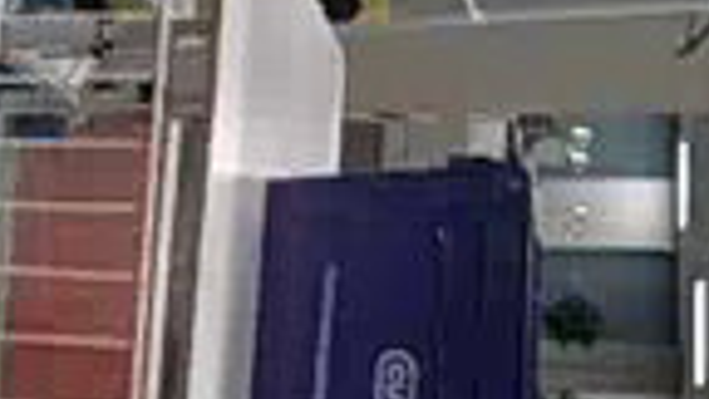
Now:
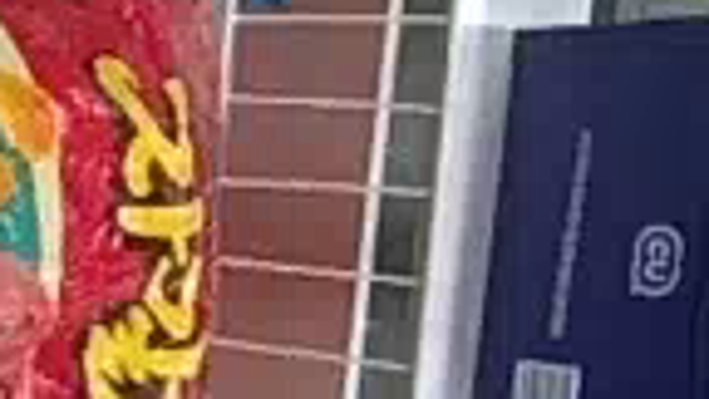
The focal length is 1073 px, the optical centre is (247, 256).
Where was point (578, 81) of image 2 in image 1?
[320, 223]
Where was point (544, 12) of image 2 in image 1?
[293, 162]
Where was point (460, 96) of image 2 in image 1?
[216, 237]
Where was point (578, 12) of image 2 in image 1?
[326, 161]
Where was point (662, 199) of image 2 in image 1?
[396, 327]
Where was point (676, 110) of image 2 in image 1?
[405, 251]
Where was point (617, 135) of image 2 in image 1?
[357, 273]
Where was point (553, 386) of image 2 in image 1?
out of view
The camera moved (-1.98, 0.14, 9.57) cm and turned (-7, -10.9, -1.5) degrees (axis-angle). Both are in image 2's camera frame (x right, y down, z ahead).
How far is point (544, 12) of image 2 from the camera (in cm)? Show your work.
In image 1: (293, 162)
Lens distortion: small
Without the rotation = (293, 162) rotated by (7, 10.9, 1.5) degrees = (509, 27)
Shift in x = 509 - 544 = -35 px
Pixels from centre = 509 - 247 = 262 px
Depth = (focal length * move right - pixels from centre * move ahead) / shift = (1073 * (-1.98) - 262 * 9.57) / (-35) = (-2124.54 - 2507.34) / (-35) = -4631.88 / (-35) = 132.3 cm
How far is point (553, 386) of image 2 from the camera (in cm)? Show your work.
In image 1: out of view, so can't triangulate
Estimated depth ~ 113.2 cm
